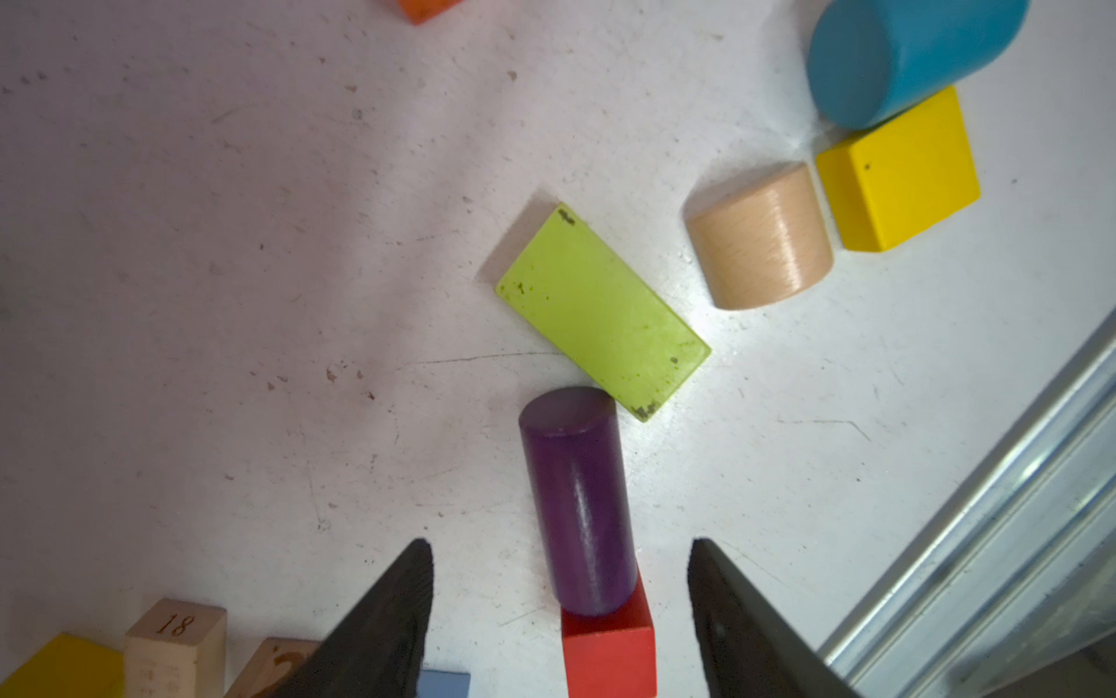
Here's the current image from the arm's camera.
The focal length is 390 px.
<question>The dark-purple wooden cylinder — how wide is it in reality? (in inches) Reply in plain English.</question>
<answer>About 1.0in, judging by the image.</answer>
<question>How far away from the viewer does the dark-purple wooden cylinder sit? (in inches) Reply in plain English.</question>
<answer>Around 4.2in.</answer>
